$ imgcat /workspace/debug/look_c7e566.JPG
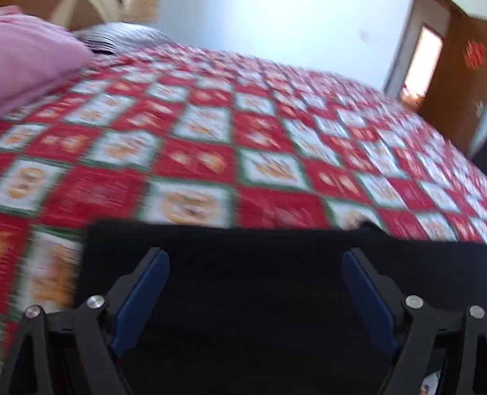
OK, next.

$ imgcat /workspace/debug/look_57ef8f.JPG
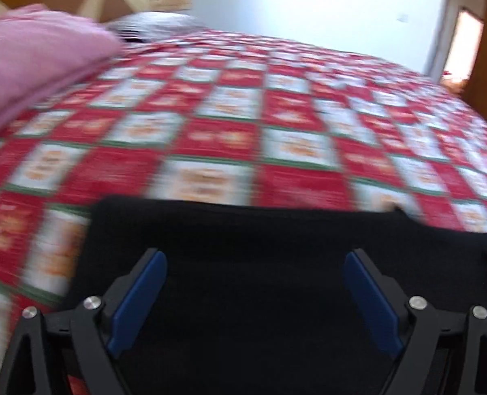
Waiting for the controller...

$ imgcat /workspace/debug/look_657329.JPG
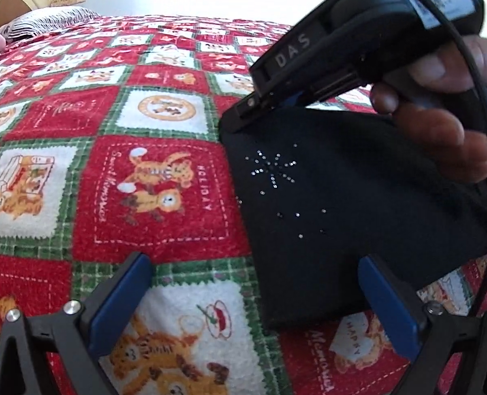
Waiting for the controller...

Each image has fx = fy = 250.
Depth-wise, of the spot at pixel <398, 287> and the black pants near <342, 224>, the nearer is the spot at pixel <398, 287>.
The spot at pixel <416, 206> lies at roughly 14.8 cm from the camera.
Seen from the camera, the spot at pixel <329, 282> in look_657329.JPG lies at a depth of 10.9 cm.
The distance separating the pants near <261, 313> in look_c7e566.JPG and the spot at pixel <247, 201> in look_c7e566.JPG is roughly 13.1 cm.
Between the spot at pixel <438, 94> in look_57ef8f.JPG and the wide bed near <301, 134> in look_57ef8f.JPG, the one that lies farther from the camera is the spot at pixel <438, 94> in look_57ef8f.JPG.
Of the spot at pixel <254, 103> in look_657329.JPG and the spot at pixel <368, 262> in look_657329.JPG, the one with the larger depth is the spot at pixel <254, 103> in look_657329.JPG.
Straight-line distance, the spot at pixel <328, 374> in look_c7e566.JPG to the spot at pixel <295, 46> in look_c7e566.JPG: 246.7 cm.
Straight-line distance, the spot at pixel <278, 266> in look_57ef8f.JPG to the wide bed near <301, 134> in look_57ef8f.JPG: 21.5 cm.
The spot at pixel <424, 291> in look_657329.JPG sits 12.2 cm from the camera.
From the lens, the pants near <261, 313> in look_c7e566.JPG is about 15.0 cm away.
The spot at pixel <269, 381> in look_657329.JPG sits 8.6 cm from the camera.
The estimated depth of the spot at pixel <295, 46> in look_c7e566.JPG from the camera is 199.9 cm.
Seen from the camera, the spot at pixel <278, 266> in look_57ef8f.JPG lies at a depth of 15.6 cm.
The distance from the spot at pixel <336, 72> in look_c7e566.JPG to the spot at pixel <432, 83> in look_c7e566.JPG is 150.3 cm.
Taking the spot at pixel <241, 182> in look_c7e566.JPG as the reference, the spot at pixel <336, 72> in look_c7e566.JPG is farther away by 186.6 cm.
